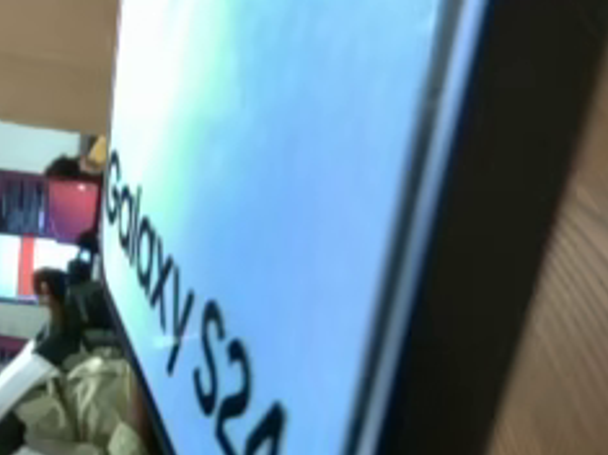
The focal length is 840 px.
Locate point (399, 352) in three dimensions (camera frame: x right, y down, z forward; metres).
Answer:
(0.005, 0.006, 0.042)

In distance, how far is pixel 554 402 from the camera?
452 mm

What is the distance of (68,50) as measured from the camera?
30.66 inches

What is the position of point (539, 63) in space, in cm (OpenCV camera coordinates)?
(1.0, -0.7, 3.9)

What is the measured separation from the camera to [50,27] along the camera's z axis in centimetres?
76.6

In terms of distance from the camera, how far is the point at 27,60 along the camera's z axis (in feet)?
2.545

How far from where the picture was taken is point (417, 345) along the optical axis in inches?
1.65

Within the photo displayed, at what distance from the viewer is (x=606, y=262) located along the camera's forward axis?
428 millimetres

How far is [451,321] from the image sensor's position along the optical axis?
0.137 ft

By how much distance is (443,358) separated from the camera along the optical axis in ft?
0.139

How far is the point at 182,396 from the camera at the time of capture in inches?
2.88

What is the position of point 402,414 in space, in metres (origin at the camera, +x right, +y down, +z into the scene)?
(0.005, 0.010, 0.043)
